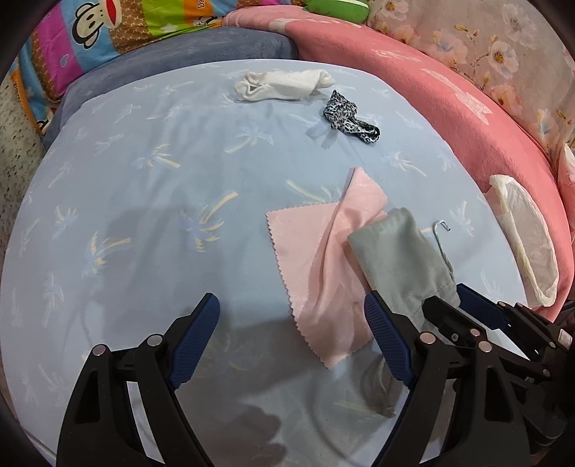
Relative to the camera, point x=380, y=273 sits at a depth of 13.7 centimeters.
Between point x=253, y=382 and point x=146, y=109, the one that comes first in depth is point x=253, y=382.
The camera depth at point x=309, y=398 is 10.1 centimeters.
The distance between the lens and point x=165, y=244 is 13.5 centimeters.
Point x=165, y=244 lies at a distance from point x=146, y=109 of about 21.7 centimeters.
Point x=253, y=141 sits 19.2 centimeters from the camera.
Point x=366, y=384 lies at roughly 10.7 centimeters from the camera.
